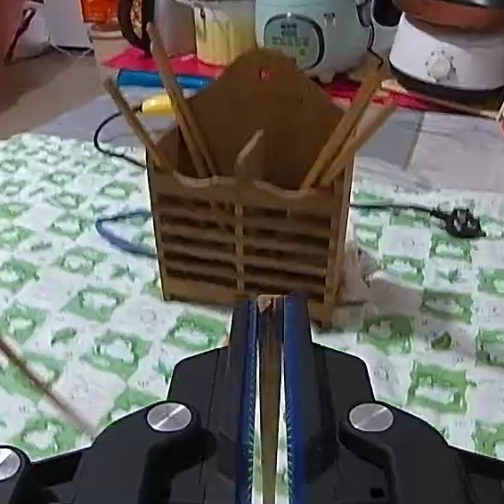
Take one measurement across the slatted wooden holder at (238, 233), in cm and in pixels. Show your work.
Real size ≈ 14.6 cm
Opposite edges: (149, 171), (348, 192)
Size in pixels = √((348 - 149)² + (192 - 171)²) = 200 px
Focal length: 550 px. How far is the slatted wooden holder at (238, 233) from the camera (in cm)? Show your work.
Depth = focal length · real size / size in pixels = 550 · 14.6 / 200 = 40.1 cm
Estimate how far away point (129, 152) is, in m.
0.730
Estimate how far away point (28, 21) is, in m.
2.689
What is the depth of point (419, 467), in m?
0.066
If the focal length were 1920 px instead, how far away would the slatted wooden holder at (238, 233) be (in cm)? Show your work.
Depth = focal length · real size / size in pixels = 1920 · 14.6 / 200 = 140.2 cm
